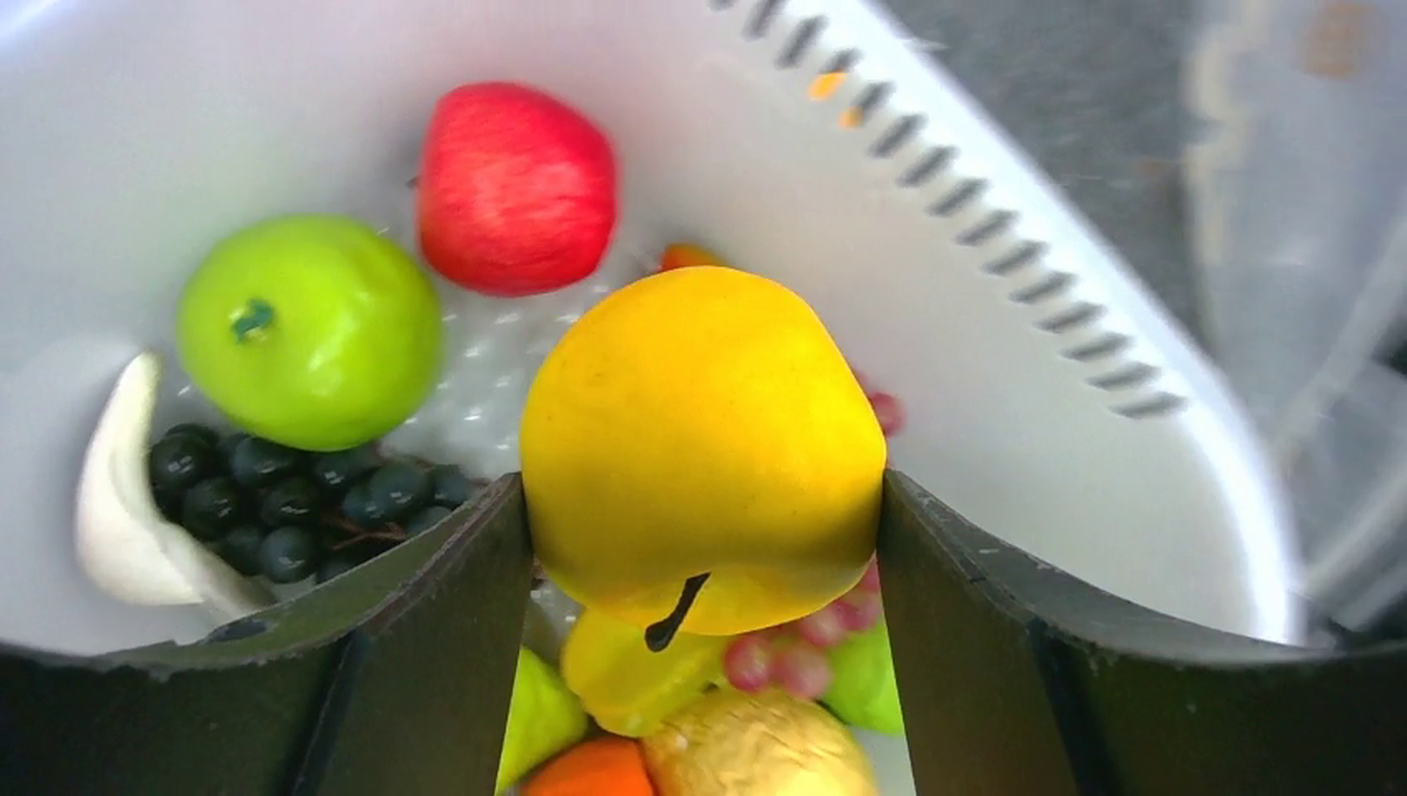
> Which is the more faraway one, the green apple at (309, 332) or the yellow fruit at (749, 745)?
The yellow fruit is the farther one.
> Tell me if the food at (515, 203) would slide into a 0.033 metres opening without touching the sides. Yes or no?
No
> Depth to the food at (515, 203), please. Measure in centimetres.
23.2 centimetres or so.
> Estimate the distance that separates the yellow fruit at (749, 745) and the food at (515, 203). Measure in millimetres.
It comes to 196 millimetres.
